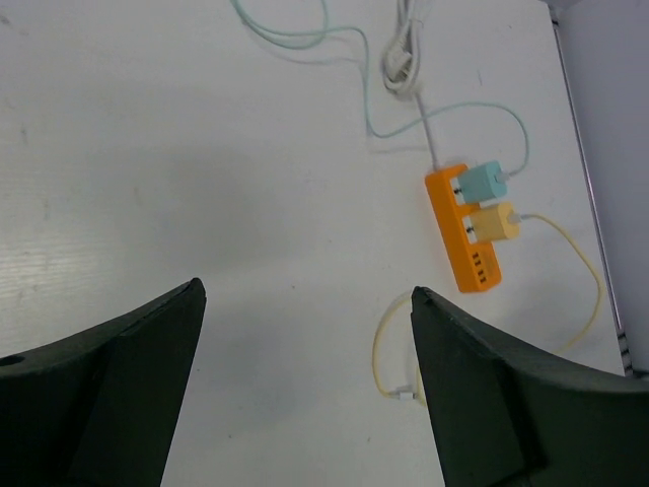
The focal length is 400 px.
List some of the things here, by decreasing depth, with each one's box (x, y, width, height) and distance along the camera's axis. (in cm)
1. orange power strip: [425, 164, 77, 128], 48.2 cm
2. white power cord: [381, 0, 59, 170], 47.0 cm
3. yellow charger plug: [464, 202, 56, 40], 46.2 cm
4. teal charger plug: [453, 160, 54, 44], 45.7 cm
5. teal charging cable: [230, 0, 300, 179], 43.1 cm

